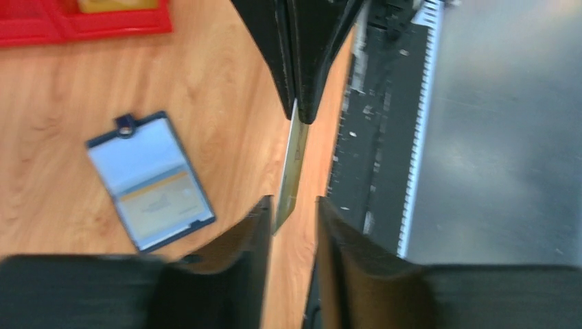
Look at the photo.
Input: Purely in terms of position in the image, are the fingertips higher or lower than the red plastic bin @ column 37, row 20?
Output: lower
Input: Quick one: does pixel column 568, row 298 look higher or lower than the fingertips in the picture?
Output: lower
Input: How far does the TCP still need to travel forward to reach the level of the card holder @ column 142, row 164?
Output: 150 millimeters
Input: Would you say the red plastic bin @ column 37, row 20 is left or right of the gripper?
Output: left
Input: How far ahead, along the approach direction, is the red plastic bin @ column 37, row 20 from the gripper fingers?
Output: 247 millimeters
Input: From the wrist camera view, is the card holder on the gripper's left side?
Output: yep
